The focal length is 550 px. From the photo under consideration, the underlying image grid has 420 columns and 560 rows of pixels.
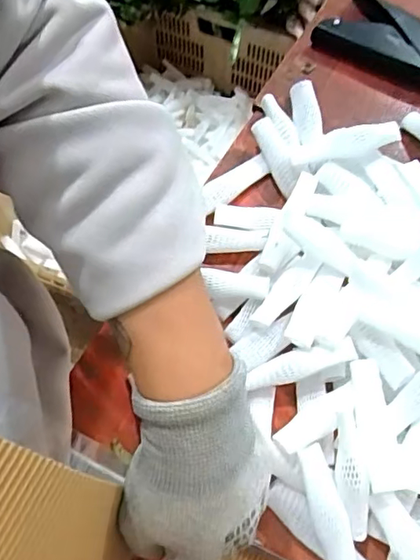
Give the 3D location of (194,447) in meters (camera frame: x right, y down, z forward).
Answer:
(-0.007, 0.079, 0.255)

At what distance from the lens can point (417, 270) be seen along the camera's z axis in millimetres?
398

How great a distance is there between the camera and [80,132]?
0.793ft

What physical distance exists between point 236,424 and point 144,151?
136 mm

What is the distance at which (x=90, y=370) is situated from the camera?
424 millimetres

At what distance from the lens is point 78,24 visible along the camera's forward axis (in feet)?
0.798

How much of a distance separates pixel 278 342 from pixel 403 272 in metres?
0.106

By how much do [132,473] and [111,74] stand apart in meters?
0.192

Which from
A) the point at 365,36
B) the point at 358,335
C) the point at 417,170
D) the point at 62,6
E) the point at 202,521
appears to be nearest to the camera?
the point at 62,6

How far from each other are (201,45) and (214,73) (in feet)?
0.249

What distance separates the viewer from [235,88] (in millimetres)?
1332

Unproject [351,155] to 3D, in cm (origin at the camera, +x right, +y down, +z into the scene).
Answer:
(11.9, -10.4, 45.8)

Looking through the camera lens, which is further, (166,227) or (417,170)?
(417,170)

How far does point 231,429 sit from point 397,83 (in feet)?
1.324

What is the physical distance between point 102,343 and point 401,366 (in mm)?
225

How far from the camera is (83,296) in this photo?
26.4cm

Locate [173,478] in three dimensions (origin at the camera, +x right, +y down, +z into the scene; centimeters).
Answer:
(-1.7, 9.5, 26.0)

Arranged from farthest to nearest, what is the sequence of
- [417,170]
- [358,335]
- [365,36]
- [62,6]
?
[365,36]
[417,170]
[358,335]
[62,6]

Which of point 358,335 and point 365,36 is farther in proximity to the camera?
point 365,36

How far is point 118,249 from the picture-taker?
24.7 centimetres

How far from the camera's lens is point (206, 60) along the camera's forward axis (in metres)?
1.303

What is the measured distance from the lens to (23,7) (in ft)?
0.747

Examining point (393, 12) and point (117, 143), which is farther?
point (393, 12)
